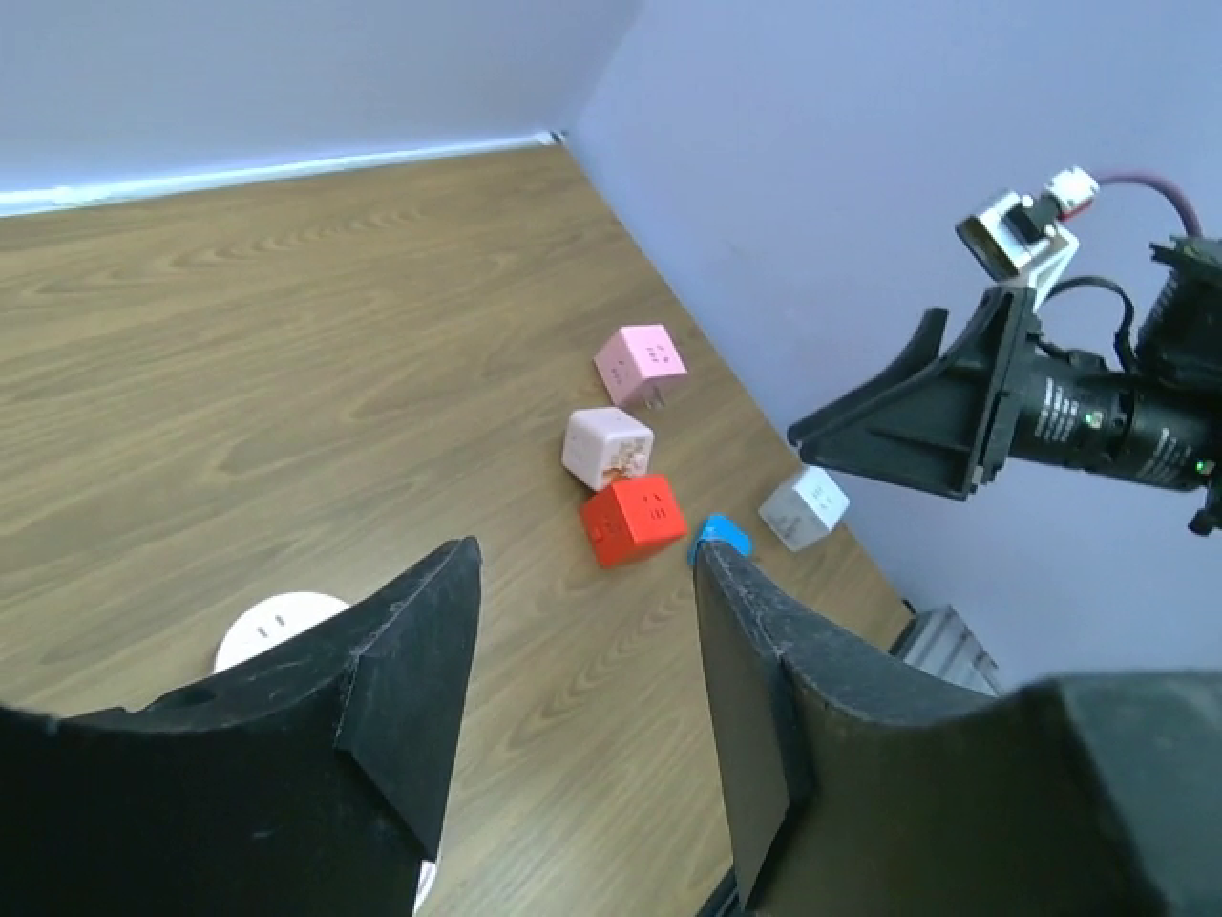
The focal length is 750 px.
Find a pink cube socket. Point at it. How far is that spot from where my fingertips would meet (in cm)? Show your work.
Where the fingertips would meet: at (587, 550), depth ≈ 14.9 cm
Pink cube socket: at (638, 363), depth ≈ 71.4 cm
Ahead = object depth − fingertip depth = 71.4 − 14.9 = 56.5 cm
Right of the fingertips ≈ 2.7 cm
Down from the fingertips ≈ -11.6 cm
Straight-line distance = √(ahead² + right² + down²) = √(56.5² + 2.7² + (-11.6)²) = 57.7 cm
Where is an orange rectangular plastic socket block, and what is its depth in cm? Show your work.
Location: (634, 516)
Edges: (589, 535), (676, 501)
Size in the image = √((676 − 589)² + (535 − 501)²) = 93 px
Actual size ≈ 8.1 cm
Distance = focal length × actual size / size in the image = 750 × 8.1 / 93 = 65.3 cm
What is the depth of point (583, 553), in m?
0.65
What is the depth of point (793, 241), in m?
0.81
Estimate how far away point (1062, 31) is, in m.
0.60
